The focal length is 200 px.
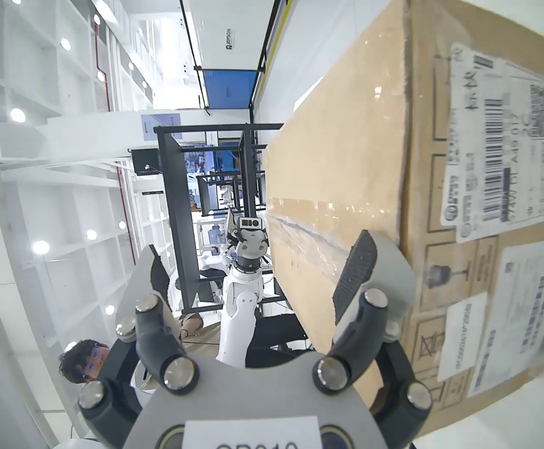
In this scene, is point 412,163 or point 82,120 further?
point 82,120

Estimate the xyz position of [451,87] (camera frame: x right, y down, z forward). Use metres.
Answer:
(0.078, -0.059, 0.079)

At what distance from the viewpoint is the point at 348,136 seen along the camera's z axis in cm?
10.9

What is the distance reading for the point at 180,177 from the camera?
0.912 metres

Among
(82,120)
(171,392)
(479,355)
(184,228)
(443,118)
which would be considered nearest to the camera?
(171,392)

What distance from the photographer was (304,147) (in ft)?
0.572

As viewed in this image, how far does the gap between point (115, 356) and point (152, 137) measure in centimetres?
411.6

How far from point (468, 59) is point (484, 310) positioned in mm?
124

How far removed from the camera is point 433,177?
0.086m

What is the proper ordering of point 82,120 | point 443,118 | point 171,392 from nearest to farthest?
point 171,392, point 443,118, point 82,120

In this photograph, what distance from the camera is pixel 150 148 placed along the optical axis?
3441mm

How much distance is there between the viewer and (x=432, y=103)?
0.080 metres

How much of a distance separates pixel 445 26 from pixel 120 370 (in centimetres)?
18.1

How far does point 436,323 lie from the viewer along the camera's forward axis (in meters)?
0.099

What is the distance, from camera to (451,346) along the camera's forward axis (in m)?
0.104

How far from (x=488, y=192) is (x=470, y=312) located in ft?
0.203

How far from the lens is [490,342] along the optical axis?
108 mm

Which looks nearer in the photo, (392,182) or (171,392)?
(171,392)

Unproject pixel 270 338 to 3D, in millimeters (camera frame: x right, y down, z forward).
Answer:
(15, 496, 916)

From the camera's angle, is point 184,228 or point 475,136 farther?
point 184,228

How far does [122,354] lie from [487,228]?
16.3 centimetres

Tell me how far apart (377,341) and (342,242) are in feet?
0.244

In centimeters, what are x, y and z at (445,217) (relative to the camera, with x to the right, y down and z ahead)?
(8.1, -0.4, 9.0)
